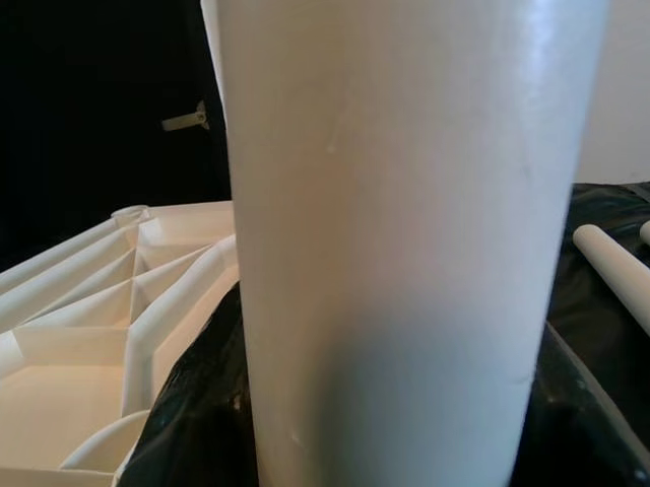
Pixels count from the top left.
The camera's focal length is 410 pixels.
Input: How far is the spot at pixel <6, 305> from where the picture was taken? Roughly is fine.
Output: about 32 cm
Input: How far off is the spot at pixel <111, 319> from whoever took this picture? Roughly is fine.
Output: about 29 cm
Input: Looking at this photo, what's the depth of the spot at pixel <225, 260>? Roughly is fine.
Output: about 37 cm
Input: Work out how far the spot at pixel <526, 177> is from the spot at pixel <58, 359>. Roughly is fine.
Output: about 30 cm
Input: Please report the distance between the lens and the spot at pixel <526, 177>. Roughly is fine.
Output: about 5 cm
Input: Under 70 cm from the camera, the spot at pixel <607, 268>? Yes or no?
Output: yes
